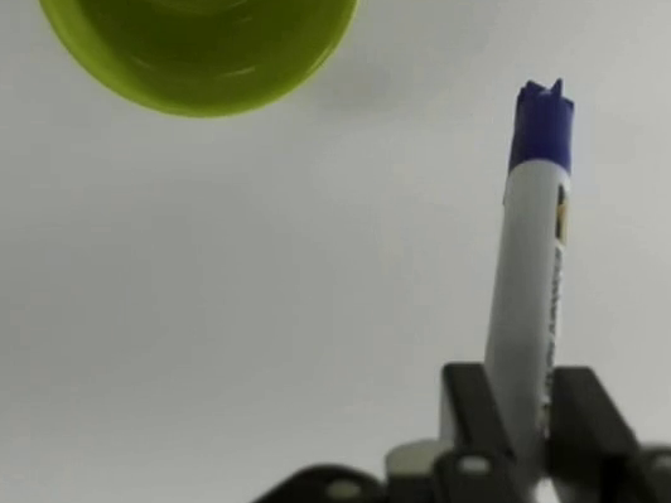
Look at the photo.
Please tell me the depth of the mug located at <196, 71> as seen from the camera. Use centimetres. 28.0 cm
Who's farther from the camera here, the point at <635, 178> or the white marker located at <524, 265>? the point at <635, 178>
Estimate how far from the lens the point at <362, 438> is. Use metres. 0.443 m
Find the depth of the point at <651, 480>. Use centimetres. 12.1 cm
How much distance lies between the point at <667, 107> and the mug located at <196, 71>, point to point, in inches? 8.0 in
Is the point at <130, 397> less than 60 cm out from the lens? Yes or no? yes
